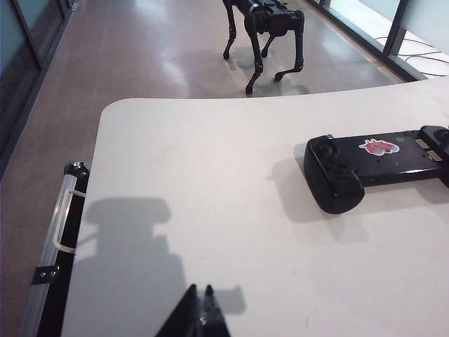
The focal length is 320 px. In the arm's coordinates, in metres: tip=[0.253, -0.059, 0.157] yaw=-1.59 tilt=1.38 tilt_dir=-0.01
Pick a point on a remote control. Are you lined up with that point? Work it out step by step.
Remote control: pixel (365, 165)
Where the gripper would land if lowered vertically: below the image
Offset right in the image: about 0.168 m
Offset up in the image: about 0.259 m
Image right, in the arm's axes = (cos(yaw), sin(yaw)) = (cos(-1.59), sin(-1.59)) = (-0.019, -1.000)
Image up, in the arm's axes = (-sin(yaw), cos(yaw)) = (1.000, -0.019)
Move = offset right * image right + offset up * image up = 0.168 * (-0.019, -1.000) + 0.259 * (1.000, -0.019) = (0.256, -0.173) m
Goal = tip + move = (0.253, -0.059) + (0.256, -0.173) = (0.509, -0.232) m
Length of the move = sqrt(0.256^2 + (-0.173)^2) = 0.309 m
Lined up (within 0.02 m)? 0.309 >= 0.02, so no
